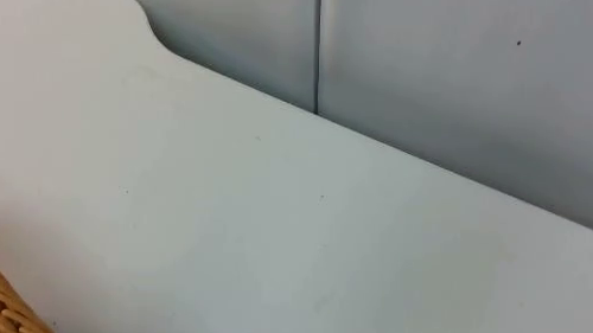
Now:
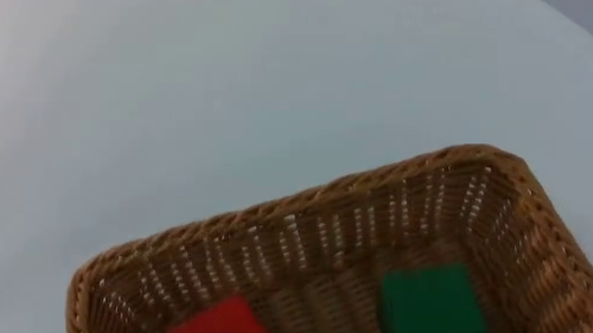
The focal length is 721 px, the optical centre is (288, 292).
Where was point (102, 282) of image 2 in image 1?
out of view
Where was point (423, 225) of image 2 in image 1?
out of view
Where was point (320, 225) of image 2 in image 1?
out of view
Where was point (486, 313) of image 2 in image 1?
out of view
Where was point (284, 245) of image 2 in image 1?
out of view
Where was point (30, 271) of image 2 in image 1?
out of view
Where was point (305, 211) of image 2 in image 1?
out of view
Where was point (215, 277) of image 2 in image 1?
out of view
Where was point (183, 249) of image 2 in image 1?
out of view
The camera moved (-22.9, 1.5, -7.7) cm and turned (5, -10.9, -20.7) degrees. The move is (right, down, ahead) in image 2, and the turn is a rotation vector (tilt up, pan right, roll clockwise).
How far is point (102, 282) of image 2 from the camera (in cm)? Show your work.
Same point in image 1: out of view, so can't triangulate
Depth ≈ 43.5 cm
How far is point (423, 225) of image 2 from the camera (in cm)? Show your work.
Same point in image 1: out of view, so can't triangulate
Depth ≈ 48.6 cm
